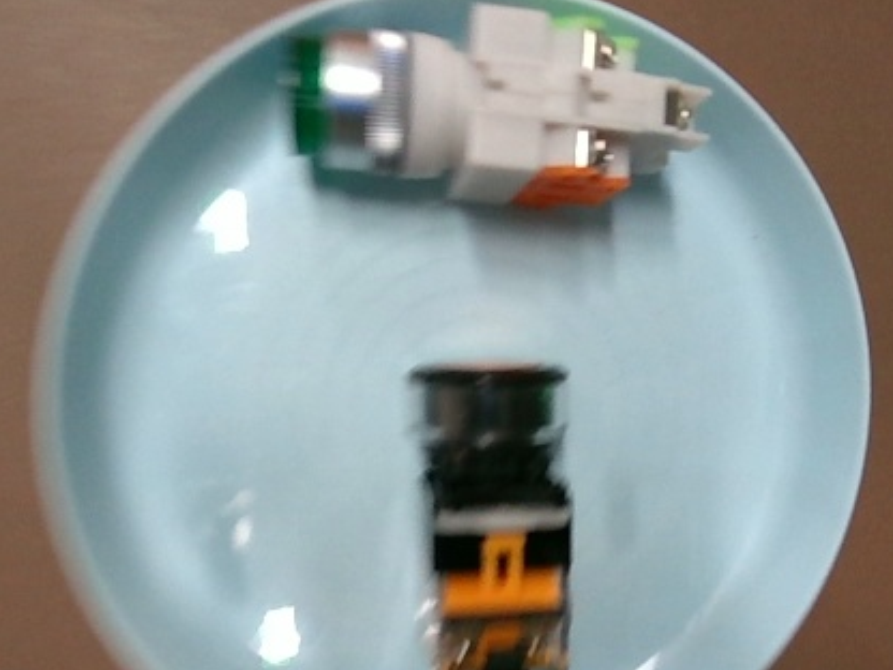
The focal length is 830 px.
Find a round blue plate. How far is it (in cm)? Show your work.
Pixel: (245, 303)
Endpoints: (37, 398), (868, 398)
Size in the image = 868 - 37 = 831 px
Real size ≈ 18.6 cm
Distance = focal length × real size / size in the image = 830 × 18.6 / 831 = 18.6 cm
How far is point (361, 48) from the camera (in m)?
0.159
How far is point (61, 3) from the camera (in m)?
0.173
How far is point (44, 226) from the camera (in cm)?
17.8
